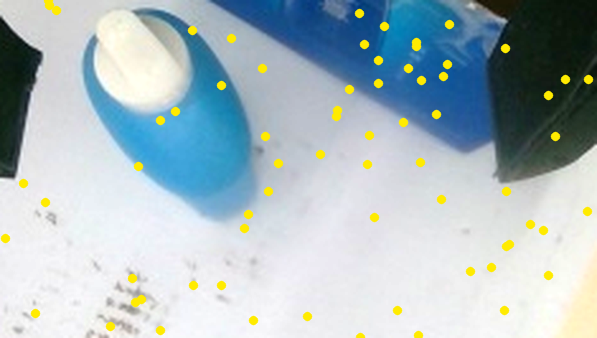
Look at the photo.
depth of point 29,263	37 centimetres.
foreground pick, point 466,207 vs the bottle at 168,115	The bottle at 168,115.
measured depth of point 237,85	39 centimetres.
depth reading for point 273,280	37 centimetres.
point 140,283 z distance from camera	37 centimetres.
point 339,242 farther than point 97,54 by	18 centimetres.
